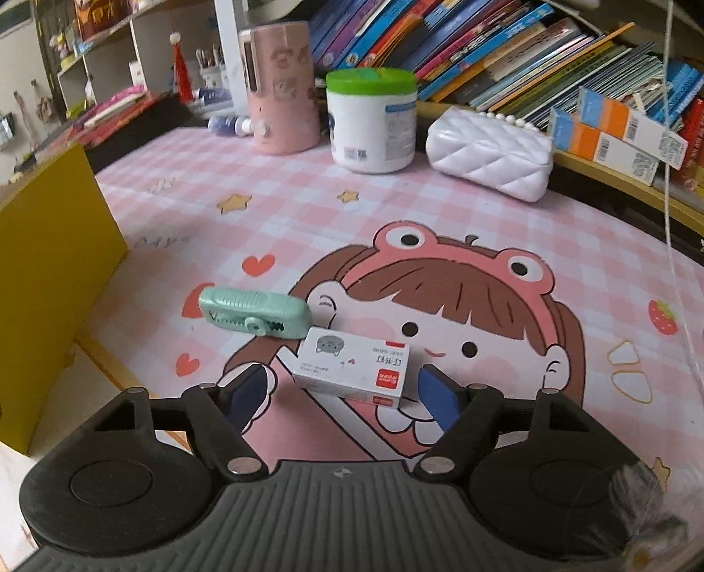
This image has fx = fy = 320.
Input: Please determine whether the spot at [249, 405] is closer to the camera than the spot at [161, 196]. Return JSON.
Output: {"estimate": true}
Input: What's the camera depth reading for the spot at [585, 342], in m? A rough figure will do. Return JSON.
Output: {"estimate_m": 0.17}
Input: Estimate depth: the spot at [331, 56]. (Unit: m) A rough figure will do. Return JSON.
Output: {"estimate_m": 0.40}
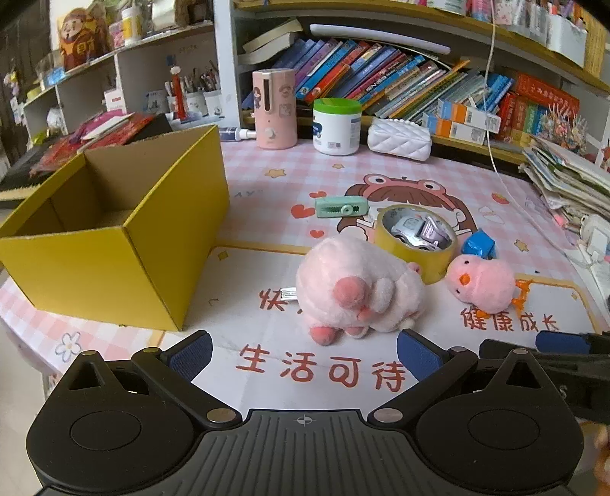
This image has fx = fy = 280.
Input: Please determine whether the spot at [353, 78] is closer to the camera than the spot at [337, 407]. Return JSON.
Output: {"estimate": false}
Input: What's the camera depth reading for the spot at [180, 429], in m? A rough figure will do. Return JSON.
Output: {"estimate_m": 0.05}
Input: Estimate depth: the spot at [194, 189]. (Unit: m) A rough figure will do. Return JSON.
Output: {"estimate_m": 0.26}
